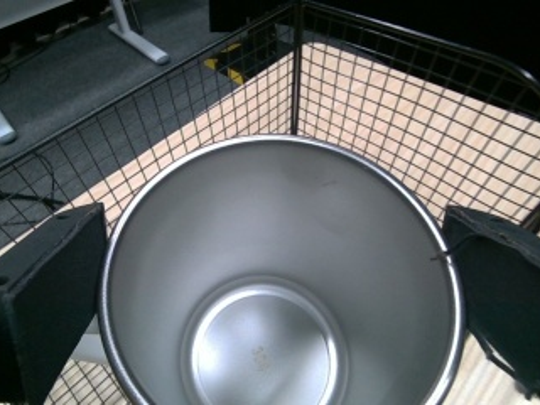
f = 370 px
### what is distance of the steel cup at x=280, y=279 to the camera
Around 124 mm

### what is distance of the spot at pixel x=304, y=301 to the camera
Around 121 mm

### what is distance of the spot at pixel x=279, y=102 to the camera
Around 464 mm

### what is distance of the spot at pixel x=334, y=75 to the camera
Around 500 mm

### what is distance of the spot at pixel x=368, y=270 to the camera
Around 107 mm

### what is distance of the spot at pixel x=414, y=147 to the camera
Around 403 mm

